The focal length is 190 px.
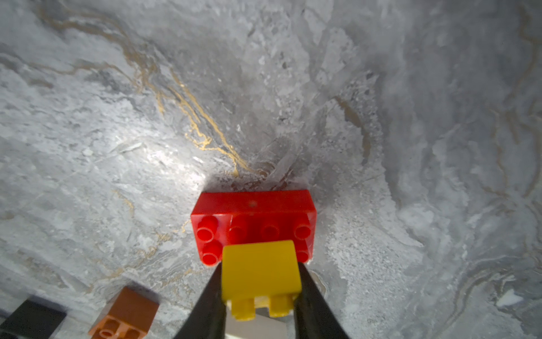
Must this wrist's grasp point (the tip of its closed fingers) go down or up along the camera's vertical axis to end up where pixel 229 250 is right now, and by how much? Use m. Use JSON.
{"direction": "up", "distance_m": 0.018}

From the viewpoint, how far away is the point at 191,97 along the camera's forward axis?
0.294ft

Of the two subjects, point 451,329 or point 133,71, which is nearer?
point 133,71

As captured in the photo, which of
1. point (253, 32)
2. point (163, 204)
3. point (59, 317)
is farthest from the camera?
point (59, 317)

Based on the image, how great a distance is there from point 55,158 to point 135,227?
0.054 metres

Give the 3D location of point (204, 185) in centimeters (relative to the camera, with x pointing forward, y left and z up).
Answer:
(10.9, 3.4, -1.1)

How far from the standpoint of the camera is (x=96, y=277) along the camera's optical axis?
0.140 m

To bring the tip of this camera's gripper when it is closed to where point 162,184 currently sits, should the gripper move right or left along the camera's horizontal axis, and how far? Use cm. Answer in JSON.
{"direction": "left", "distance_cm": 5.8}

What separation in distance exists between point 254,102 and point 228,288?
75 millimetres

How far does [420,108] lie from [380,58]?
33 millimetres

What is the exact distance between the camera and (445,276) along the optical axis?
0.146 metres

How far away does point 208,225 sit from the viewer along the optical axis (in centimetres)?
9.3

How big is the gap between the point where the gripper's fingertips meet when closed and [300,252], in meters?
0.022

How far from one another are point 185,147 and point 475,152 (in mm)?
158

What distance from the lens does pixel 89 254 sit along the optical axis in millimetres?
130

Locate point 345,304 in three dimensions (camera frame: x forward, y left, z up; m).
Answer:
(0.158, -0.069, -0.108)

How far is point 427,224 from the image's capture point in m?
0.125

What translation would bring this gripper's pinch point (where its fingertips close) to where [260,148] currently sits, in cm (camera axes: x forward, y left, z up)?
(0.5, 0.2, 5.9)

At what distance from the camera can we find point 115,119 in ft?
0.305

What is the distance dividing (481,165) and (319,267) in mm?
113

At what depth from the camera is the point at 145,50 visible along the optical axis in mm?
81

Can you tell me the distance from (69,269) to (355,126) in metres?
0.210

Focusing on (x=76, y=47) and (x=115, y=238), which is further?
(x=115, y=238)

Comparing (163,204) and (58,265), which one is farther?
(58,265)

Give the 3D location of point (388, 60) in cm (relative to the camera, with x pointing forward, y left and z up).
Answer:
(8.5, -5.6, 4.4)

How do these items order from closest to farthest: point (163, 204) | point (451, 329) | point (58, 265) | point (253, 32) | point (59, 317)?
1. point (253, 32)
2. point (163, 204)
3. point (58, 265)
4. point (59, 317)
5. point (451, 329)

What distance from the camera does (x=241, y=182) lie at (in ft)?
0.357
